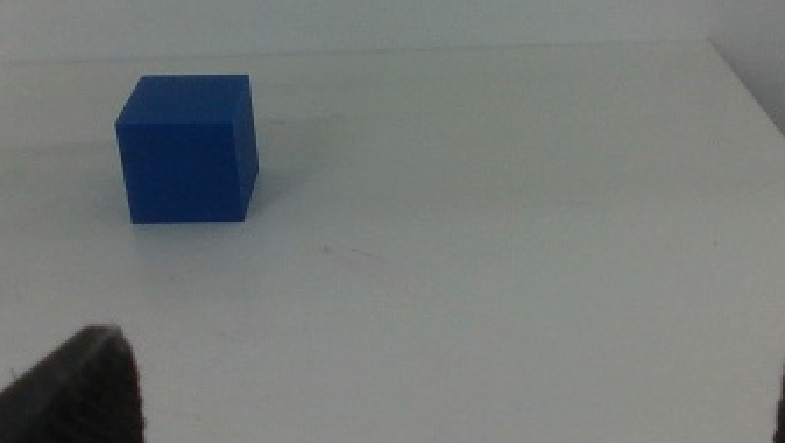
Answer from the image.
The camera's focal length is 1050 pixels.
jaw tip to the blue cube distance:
35 centimeters
